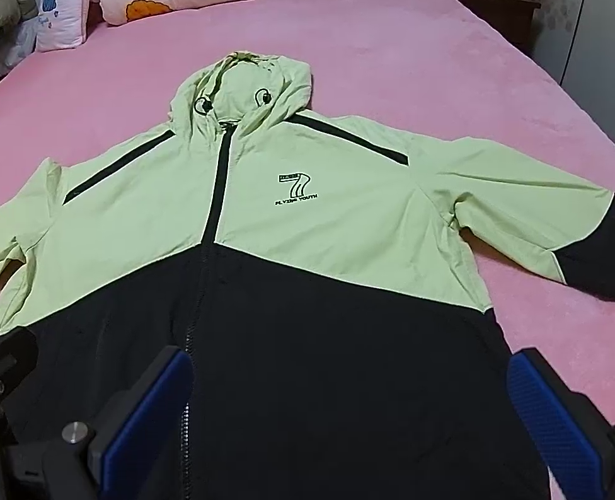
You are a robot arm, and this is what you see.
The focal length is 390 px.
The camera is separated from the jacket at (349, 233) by 15.8 in.
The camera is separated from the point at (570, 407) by 2.8 in.
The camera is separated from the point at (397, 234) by 15.4 in.
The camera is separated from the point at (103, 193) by 19.0 in.
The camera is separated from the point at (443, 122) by 21.7 in.
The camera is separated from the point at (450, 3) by 40.7 in.
